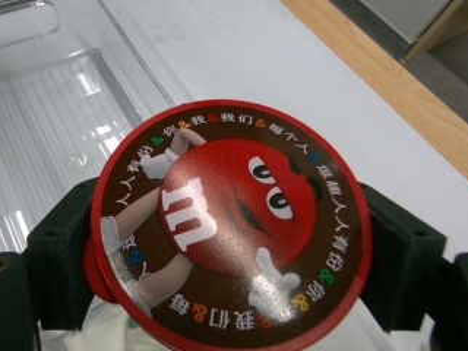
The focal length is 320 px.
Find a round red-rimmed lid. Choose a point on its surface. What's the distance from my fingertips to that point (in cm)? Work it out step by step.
Where the fingertips would meet: at (216, 193), depth ≈ 11.2 cm
Round red-rimmed lid: at (231, 239), depth ≈ 6.2 cm
Forward = object depth - fingertip depth = 6.2 - 11.2 = -5.0 cm
Right of the fingertips ≈ -0.1 cm
Down from the fingertips ≈ 0.6 cm
Distance = sqrt(forward^2 + right^2 + down^2) = sqrt((-5.0)^2 + (-0.1)^2 + 0.6^2) = 5.0 cm
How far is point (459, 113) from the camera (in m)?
1.194
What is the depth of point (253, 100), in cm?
34.3
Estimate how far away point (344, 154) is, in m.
0.323
